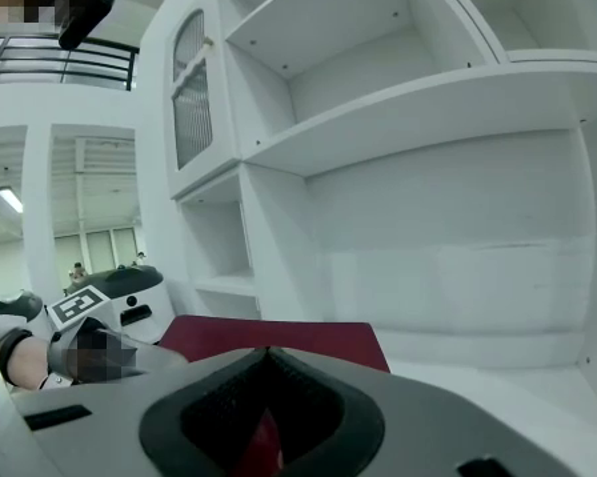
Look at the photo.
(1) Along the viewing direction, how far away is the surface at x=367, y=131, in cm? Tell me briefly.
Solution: Looking through the camera, the surface at x=367, y=131 is about 30.0 cm away.
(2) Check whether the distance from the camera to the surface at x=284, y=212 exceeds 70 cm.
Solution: No
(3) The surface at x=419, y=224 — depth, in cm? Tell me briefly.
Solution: The camera sees the surface at x=419, y=224 at a depth of 42.1 cm.
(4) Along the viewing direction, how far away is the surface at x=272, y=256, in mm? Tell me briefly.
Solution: Along the camera's viewing axis, the surface at x=272, y=256 is 396 mm out.
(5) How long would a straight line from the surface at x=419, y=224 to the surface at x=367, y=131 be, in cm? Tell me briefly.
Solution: Between the surface at x=419, y=224 and the surface at x=367, y=131, the distance is 24.0 cm.
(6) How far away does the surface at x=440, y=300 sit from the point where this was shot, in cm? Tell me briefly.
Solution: The surface at x=440, y=300 has a depth from the camera of 40.5 cm.
